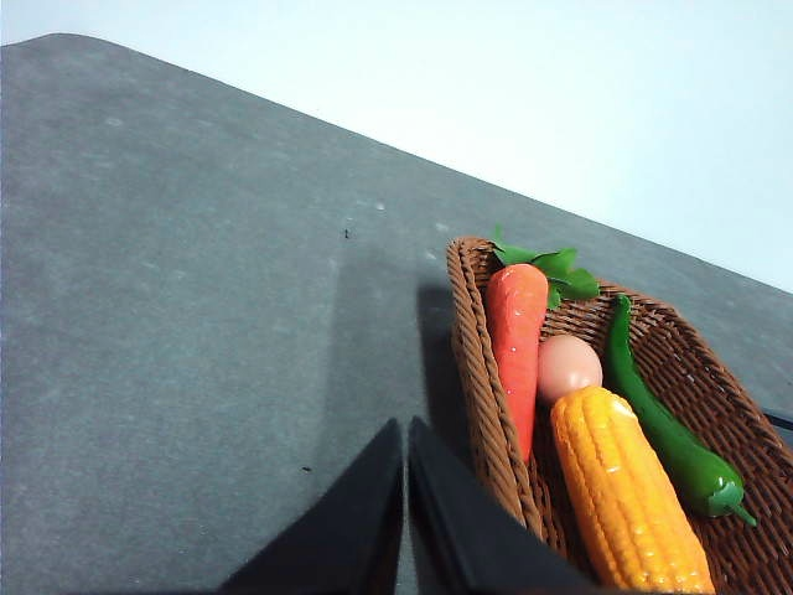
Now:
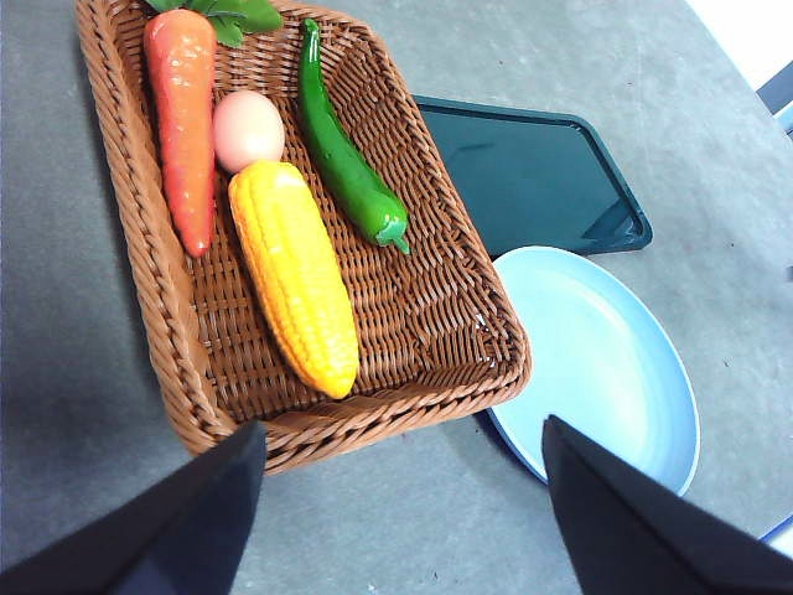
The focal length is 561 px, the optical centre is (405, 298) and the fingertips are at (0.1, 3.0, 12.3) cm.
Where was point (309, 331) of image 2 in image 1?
[659, 570]
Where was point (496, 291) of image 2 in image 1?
out of view
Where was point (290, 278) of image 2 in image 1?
[633, 501]
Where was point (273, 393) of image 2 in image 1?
out of view
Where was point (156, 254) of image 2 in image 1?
[509, 430]
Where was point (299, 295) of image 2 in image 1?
[645, 523]
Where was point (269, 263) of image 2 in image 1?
[606, 481]
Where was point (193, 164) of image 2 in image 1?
[522, 382]
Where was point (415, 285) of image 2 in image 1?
[759, 577]
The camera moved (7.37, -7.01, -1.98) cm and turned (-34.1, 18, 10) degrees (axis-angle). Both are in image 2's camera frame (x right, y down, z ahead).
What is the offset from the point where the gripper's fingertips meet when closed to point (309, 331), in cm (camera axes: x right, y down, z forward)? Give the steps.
In image 1: (659, 570)
Lens distortion: small
With the camera's turn undone = (659, 570) rotated by (34.1, -18, -10) degrees = (462, 183)
Disparity in x = 462 - 309 = 153 px
Pixels from centre = 462 - 405 = 57 px
Depth = (focal length · move right - pixels from centre · move ahead) / disparity = (561 · 7.37 - 57 · (-1.98)) / 153 = (4134.57 - (-112.86)) / 153 = 4247.43 / 153 = 27.8 cm
Right of the camera = (x - centre x) · depth / focal length = (309 - 405) · 27.8 / 561 = -4.8 cm
Down from the camera = (y - centre y) · depth / focal length = (331 - 298) · 27.8 / 561 = 1.6 cm
From the fingertips = (right, down, depth) - fingertips = (-4.8, 1.6, 27.8) - (0.1, 3.0, 12.3) = (-4.9, -1.4, 15.5) cm
Would closing now pinch that exact spot? no
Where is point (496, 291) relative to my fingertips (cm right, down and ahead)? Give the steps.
In image 1: out of view, so can't triangulate
Depth by eye ≈ 33.9 cm
Right of the camera = (x - centre x) · depth / focal length = (496 - 405) · 33.9 / 561 = 5.5 cm
Down from the camera = (y - centre y) · depth / focal length = (291 - 298) · 33.9 / 561 = -0.4 cm
From the fingertips = (right, down, depth) - fingertips = (5.5, -0.4, 33.9) - (0.1, 3.0, 12.3) = (5.4, -3.4, 21.6) cm
Would closing now pinch that exact spot? no
